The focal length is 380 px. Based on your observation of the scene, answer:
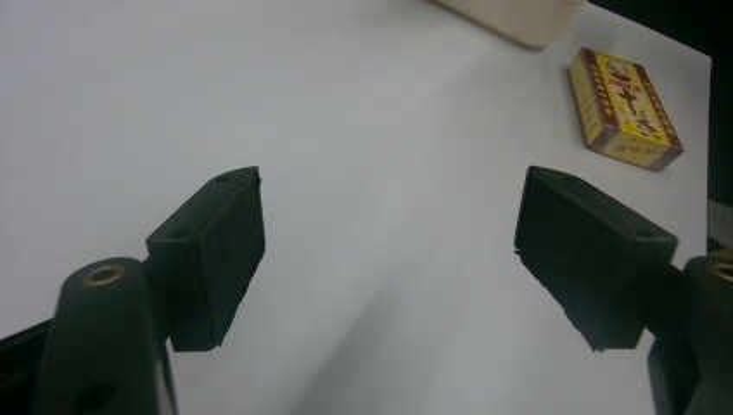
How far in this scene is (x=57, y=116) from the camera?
0.195 m

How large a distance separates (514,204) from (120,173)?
213mm

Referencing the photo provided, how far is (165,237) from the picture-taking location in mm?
66

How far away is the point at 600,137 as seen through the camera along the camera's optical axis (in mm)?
268

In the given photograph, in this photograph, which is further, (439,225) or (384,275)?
(439,225)

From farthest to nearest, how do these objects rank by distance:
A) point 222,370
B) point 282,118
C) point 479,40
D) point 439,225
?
point 479,40
point 282,118
point 439,225
point 222,370

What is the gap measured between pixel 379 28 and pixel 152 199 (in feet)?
0.805

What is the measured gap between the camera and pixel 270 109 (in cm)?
23.3

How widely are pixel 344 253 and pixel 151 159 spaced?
11.0cm

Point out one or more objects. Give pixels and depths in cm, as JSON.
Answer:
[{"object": "white table", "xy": [346, 130], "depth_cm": 23.6}]

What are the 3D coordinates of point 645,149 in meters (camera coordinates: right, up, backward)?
(0.200, 0.042, -0.266)

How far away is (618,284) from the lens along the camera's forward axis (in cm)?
7.4

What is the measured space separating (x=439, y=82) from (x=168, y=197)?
214 mm

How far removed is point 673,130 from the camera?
27.4cm

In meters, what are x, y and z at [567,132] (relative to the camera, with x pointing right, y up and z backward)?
(0.156, 0.059, -0.289)

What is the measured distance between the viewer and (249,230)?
0.087 meters

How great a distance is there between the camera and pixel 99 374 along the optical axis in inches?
1.86

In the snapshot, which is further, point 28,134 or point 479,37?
point 479,37
